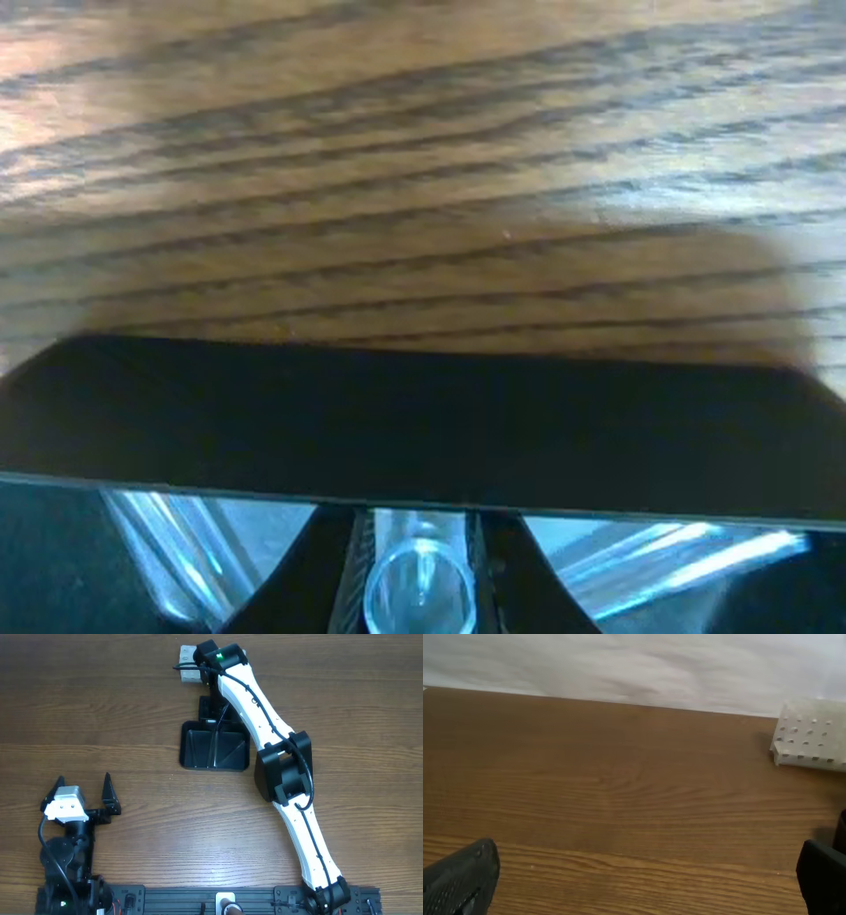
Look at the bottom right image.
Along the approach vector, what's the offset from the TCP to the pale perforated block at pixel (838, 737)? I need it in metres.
0.348
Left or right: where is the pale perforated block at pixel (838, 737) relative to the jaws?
right
